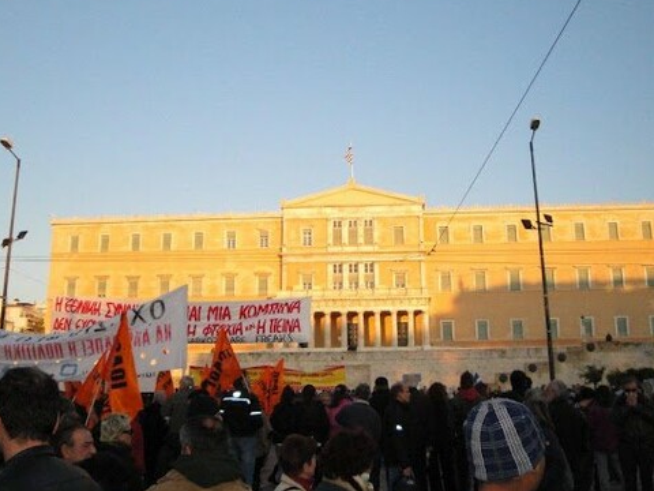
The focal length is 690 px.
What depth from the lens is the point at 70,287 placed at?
6001cm

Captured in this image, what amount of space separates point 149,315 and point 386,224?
49100mm

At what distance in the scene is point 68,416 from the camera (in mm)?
5290

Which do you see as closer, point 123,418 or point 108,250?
point 123,418

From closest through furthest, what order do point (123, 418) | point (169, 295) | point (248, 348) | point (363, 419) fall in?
point (123, 418) → point (363, 419) → point (169, 295) → point (248, 348)

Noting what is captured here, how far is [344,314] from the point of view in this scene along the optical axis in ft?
180

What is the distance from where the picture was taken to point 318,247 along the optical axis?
2274 inches

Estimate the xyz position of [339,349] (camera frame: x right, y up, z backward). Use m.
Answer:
(0.89, -7.17, -47.03)

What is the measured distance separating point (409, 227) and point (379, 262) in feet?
13.0

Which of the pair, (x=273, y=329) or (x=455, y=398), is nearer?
(x=455, y=398)

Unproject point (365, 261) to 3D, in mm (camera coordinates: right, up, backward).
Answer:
(3234, -1314, -57076)

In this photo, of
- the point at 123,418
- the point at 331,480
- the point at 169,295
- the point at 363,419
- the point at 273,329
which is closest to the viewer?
the point at 331,480

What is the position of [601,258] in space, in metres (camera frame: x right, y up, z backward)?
(22.74, -1.08, -56.63)

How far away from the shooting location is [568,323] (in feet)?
183

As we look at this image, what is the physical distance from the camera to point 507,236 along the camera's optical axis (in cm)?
5743

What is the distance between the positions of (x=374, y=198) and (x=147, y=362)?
50030 millimetres

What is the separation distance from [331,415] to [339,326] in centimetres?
4581

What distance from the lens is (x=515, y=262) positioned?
57.0m

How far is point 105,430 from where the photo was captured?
565 cm

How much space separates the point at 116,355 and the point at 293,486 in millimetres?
3926

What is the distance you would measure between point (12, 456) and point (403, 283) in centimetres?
5477

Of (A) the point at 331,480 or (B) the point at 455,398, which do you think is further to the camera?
(B) the point at 455,398

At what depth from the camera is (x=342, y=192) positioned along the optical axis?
2318 inches
